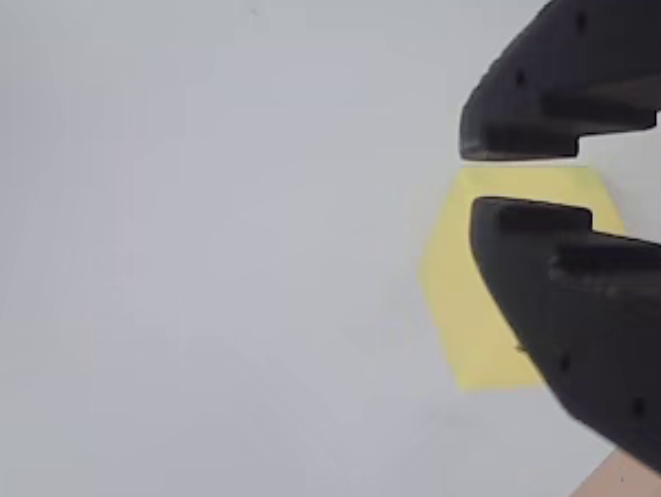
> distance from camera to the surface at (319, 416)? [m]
0.328 meters
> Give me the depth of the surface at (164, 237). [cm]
26.6 centimeters
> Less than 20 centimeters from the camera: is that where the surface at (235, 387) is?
no
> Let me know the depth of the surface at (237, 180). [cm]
26.3 centimeters
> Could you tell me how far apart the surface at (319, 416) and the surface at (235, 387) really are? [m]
0.042 meters
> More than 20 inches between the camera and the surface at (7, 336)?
no
